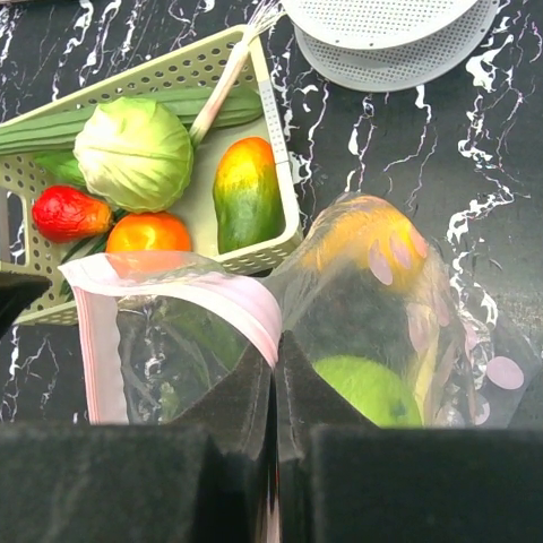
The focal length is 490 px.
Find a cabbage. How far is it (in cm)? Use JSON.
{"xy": [134, 153], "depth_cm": 39.7}
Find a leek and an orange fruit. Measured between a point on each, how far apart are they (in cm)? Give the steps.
Leek: pixel (221, 88), depth ≈ 44.4 cm
Orange fruit: pixel (146, 233), depth ≈ 44.4 cm
Offset across the image ≈ 14.8 cm
Depth offset = 44.4 - 44.4 = 0.0 cm
Distance = √(offset across the image² + depth offset²) = √(14.8² + 0.0²) = 14.8 cm
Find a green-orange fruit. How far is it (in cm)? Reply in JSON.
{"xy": [247, 191], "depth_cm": 42.4}
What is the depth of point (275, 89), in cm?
50.2
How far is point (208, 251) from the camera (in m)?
0.477
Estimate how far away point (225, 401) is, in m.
0.091
